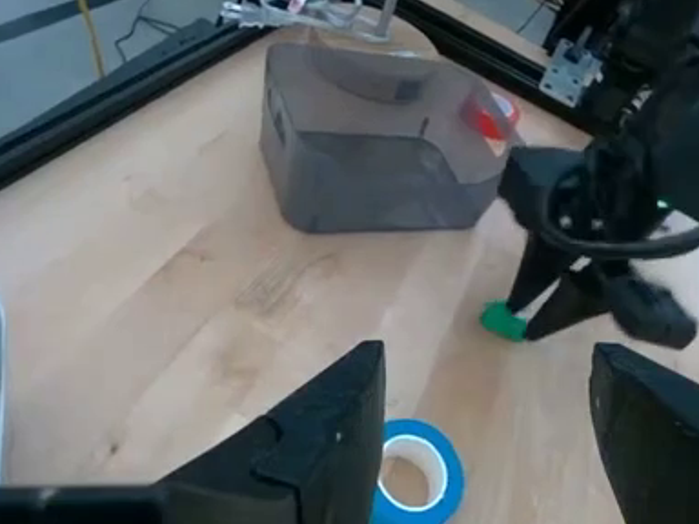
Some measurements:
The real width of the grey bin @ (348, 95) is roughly 8.3 in.
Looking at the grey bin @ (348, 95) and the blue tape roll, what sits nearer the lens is the blue tape roll.
